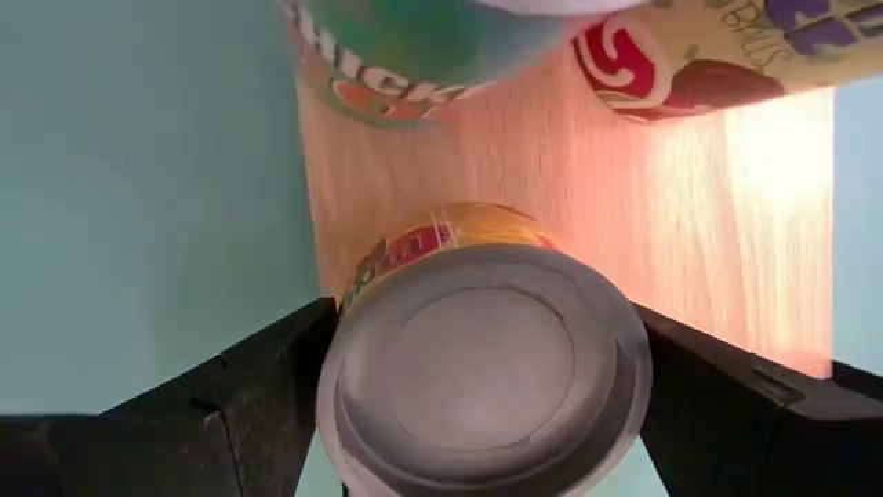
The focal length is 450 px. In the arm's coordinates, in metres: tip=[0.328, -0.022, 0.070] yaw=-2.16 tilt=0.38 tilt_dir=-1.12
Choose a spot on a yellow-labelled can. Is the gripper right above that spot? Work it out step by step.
Yellow-labelled can: at (482, 373)
Going straight down, the gripper lands at: (484, 325)
Offset right in the image: about -0.004 m
Offset up in the image: about -0.006 m
Image right, in the arm's axes = (cos(yaw), sin(yaw)) = (cos(-2.16), sin(-2.16)) = (-0.556, -0.831)
Image up, in the arm's axes = (-sin(yaw), cos(yaw)) = (0.831, -0.556)
Move = offset right * image right + offset up * image up = -0.004 * (-0.556, -0.831) + (-0.006) * (0.831, -0.556) = (-0.003, 0.007) m
New position = tip + move = (0.328, -0.022) + (-0.003, 0.007) = (0.325, -0.015) m
Distance to move = sqrt((-0.003)^2 + 0.007^2) = 0.008 m
Lined up (within 0.02 m)? 0.008 < 0.02, so yes
